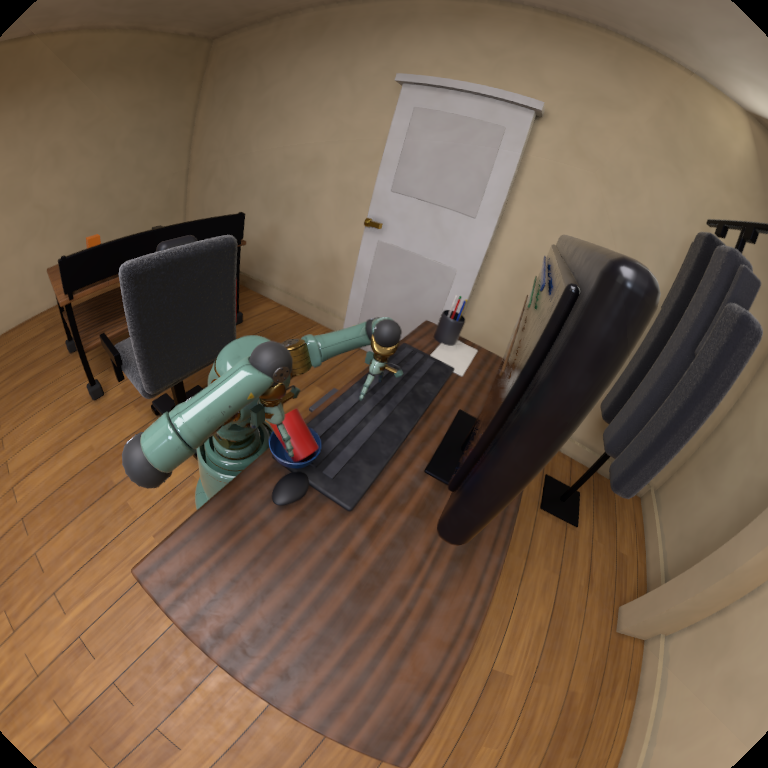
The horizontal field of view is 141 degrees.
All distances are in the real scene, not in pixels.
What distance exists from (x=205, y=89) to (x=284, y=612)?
14.603 feet

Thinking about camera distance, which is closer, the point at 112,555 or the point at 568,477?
the point at 112,555

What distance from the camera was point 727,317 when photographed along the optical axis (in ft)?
2.069

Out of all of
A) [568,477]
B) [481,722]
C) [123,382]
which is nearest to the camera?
[481,722]

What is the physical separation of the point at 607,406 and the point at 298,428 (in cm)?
176.3

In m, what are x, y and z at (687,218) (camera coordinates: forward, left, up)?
(1.013, -1.781, 0.971)

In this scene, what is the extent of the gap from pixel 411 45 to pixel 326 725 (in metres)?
3.039

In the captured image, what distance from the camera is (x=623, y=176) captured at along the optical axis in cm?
113.1

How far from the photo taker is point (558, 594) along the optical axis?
121.0 cm

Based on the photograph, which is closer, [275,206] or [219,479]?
[219,479]

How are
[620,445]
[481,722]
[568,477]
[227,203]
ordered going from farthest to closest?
1. [227,203]
2. [568,477]
3. [620,445]
4. [481,722]

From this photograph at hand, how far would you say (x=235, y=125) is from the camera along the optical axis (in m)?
2.090

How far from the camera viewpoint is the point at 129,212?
2.287 m

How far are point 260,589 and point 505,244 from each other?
203.2 cm

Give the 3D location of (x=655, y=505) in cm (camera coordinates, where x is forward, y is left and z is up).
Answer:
(166.8, -214.3, -95.9)

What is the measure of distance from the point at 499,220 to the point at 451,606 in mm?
1909

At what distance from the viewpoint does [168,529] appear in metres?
1.059

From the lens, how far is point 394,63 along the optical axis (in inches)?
52.56

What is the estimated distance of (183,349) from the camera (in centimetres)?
100.5

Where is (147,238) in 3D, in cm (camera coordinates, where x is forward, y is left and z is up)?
(128.1, 134.6, 82.8)

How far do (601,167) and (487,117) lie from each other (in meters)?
0.724

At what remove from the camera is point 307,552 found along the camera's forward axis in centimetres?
56.7
